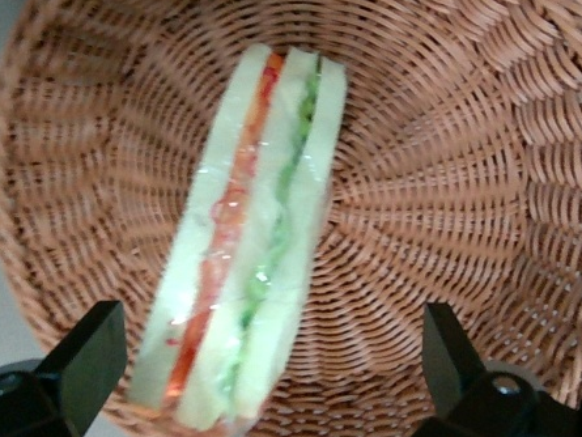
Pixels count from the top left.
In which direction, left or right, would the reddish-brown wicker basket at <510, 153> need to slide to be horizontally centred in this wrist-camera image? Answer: left
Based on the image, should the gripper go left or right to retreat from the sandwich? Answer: right
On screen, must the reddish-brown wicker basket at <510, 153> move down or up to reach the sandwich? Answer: down
